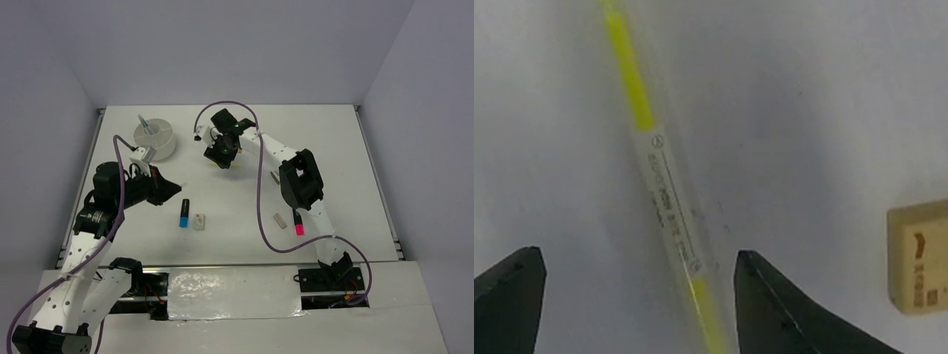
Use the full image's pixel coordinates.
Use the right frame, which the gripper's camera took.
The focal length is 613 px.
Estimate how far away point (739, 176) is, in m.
0.178
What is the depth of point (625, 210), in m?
0.180
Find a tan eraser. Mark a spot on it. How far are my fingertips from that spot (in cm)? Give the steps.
Where the fingertips would meet: pixel (635, 262), depth ≈ 14.9 cm
Tan eraser: pixel (930, 258), depth ≈ 18.2 cm
Forward = object depth - fingertip depth = 18.2 - 14.9 = 3.3 cm
Right of the fingertips ≈ 8.7 cm
Down from the fingertips ≈ 0.3 cm
Total distance = √(forward² + right² + down²) = √(3.3² + 8.7² + 0.3²) = 9.3 cm
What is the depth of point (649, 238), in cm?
18.4
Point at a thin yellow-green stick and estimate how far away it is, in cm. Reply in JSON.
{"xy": [655, 165], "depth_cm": 17.5}
